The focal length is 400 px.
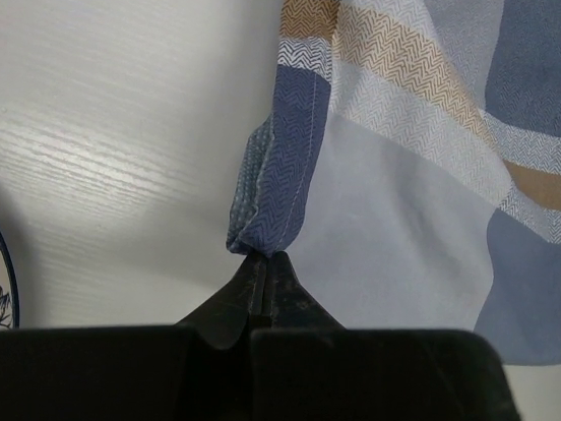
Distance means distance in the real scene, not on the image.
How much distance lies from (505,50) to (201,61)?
202 millimetres

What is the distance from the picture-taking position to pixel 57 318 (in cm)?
20.0

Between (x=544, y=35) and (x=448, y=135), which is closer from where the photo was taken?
(x=448, y=135)

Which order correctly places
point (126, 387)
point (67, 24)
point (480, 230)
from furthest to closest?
point (480, 230) > point (67, 24) > point (126, 387)

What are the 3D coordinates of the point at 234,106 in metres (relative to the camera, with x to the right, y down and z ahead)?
(-0.026, -0.059, 0.225)

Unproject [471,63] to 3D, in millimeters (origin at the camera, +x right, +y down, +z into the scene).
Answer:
(126, -97, 259)

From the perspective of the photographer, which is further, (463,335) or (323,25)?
(323,25)

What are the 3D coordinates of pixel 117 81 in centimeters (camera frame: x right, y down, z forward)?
(-8.6, -6.8, 21.1)

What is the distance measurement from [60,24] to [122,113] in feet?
0.175

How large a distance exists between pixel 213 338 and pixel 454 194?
223mm

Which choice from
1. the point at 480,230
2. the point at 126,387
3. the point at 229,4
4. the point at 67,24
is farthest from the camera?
the point at 480,230

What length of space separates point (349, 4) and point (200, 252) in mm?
159

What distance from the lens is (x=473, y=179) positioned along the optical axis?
0.844 feet

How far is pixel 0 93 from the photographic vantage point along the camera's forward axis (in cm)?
19.7

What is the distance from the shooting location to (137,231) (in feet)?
0.685

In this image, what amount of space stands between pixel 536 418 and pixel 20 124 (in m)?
0.389

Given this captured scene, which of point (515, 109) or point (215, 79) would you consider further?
point (515, 109)

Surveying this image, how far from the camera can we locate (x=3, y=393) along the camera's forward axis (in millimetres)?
31

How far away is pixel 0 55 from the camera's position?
19.7 cm

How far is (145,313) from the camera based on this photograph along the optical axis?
0.210 meters

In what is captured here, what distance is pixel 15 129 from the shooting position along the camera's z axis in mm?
198

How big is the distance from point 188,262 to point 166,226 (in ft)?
0.076

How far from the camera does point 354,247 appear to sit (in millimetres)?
242
